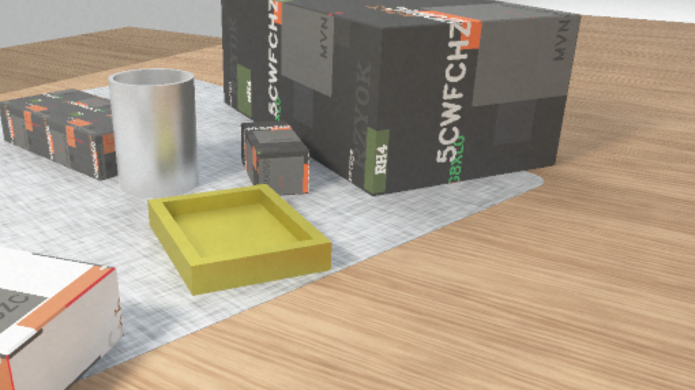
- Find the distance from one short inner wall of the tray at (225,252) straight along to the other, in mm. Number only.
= 69
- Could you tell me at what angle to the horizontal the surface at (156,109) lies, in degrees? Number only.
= 90
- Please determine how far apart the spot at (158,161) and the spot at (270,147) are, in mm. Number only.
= 63
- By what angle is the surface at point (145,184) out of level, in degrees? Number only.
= 90
